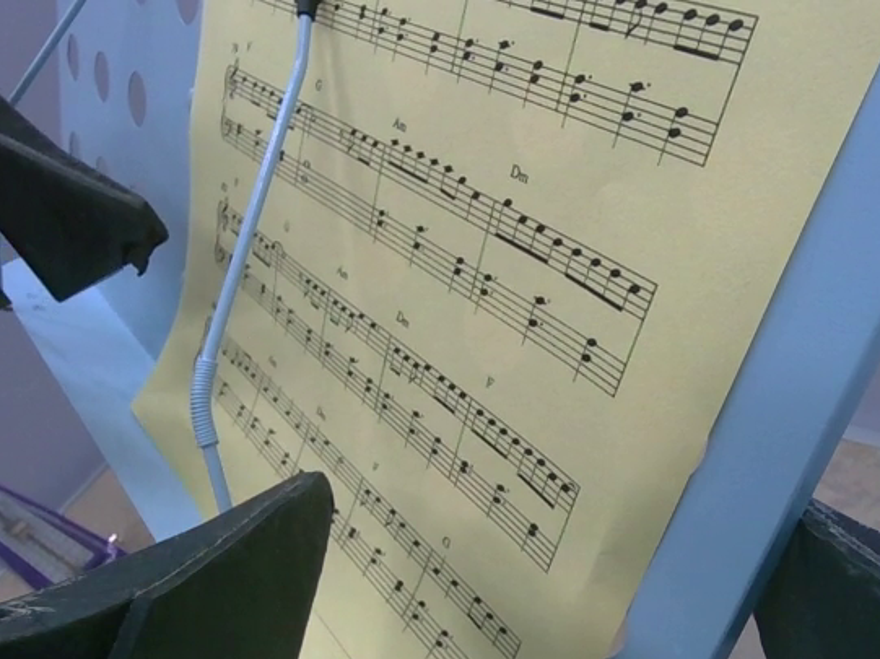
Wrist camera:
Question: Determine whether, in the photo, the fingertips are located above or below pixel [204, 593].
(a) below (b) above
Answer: b

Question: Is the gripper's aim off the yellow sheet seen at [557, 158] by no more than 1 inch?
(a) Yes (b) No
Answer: b

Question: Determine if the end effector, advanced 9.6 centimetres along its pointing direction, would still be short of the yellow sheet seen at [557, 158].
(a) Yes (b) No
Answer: b

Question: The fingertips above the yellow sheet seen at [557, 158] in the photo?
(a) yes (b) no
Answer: b

